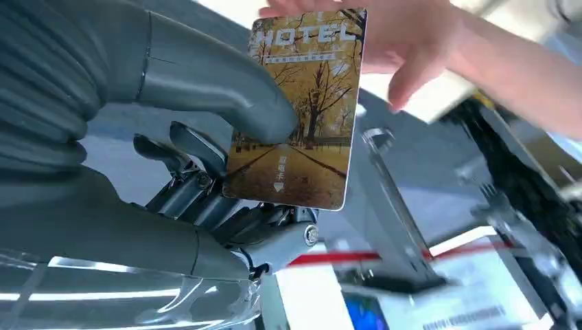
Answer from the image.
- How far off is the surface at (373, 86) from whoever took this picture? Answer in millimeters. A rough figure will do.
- 438 millimetres
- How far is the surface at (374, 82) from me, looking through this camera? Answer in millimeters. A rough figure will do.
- 432 millimetres
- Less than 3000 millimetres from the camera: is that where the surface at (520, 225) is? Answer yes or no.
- Yes
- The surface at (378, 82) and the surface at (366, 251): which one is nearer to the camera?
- The surface at (378, 82)
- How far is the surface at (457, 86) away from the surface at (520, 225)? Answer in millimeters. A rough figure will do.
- 1324 millimetres
